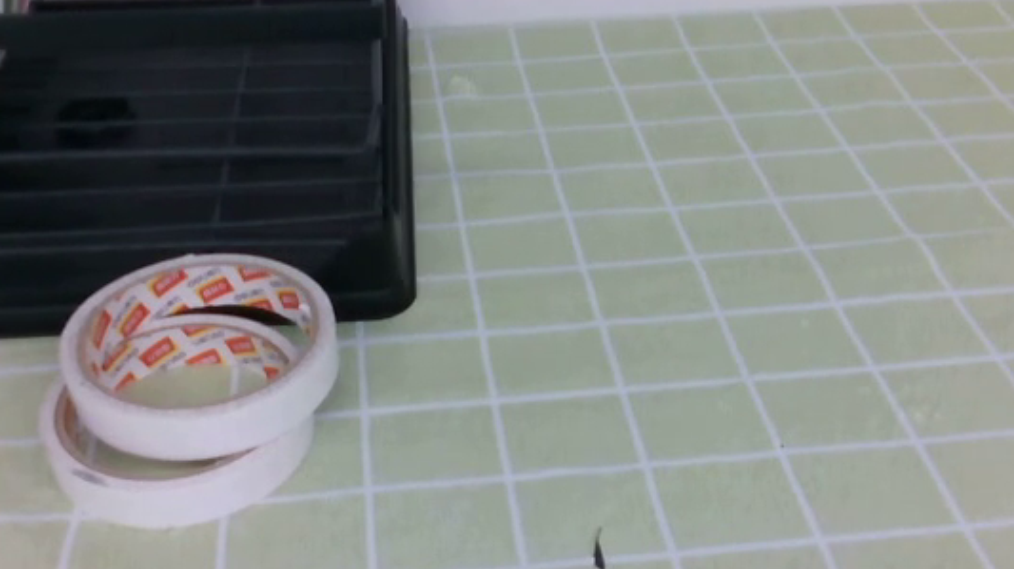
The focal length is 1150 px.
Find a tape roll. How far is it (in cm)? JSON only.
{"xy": [147, 322], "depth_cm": 43.3}
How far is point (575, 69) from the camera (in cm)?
64.0
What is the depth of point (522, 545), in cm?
38.8
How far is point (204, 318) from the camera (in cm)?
44.0
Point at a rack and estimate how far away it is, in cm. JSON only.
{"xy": [156, 126], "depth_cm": 55.1}
